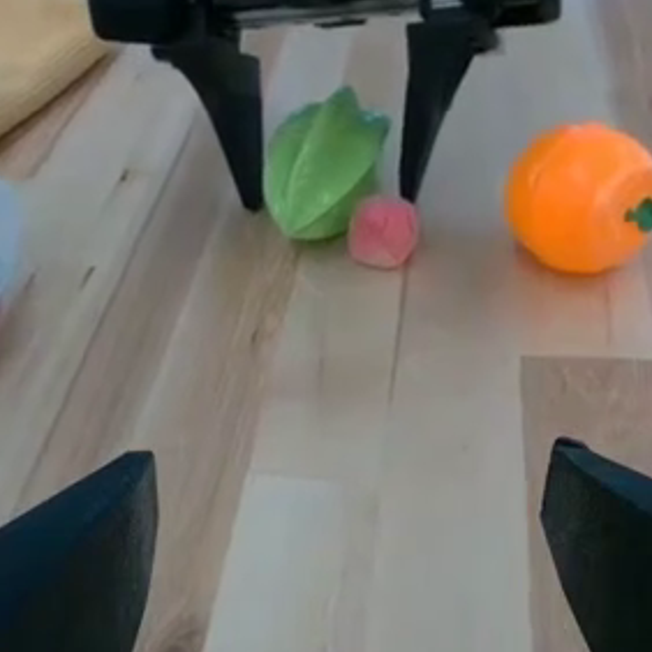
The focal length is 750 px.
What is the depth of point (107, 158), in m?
0.411
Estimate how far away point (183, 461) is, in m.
0.262
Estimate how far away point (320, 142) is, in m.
0.319
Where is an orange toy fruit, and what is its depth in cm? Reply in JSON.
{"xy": [581, 199], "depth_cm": 26.5}
